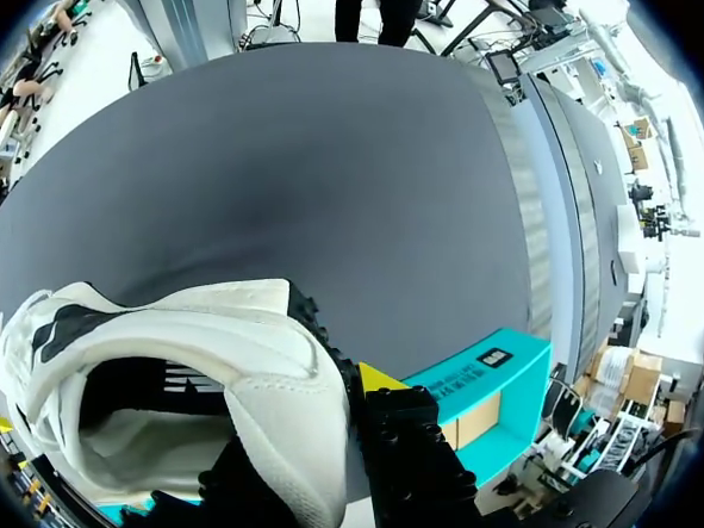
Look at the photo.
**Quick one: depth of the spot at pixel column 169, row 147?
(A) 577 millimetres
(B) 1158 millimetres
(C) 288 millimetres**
C

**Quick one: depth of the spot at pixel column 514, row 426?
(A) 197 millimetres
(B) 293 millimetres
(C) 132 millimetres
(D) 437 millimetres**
D

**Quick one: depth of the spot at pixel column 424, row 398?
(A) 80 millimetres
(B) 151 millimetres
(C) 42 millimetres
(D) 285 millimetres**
A

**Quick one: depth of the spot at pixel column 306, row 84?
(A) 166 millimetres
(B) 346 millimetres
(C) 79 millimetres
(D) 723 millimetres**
B

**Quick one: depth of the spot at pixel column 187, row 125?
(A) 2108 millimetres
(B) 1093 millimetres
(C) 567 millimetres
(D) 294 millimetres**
D

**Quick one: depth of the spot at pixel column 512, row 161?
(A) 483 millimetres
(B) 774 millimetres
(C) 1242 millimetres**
A

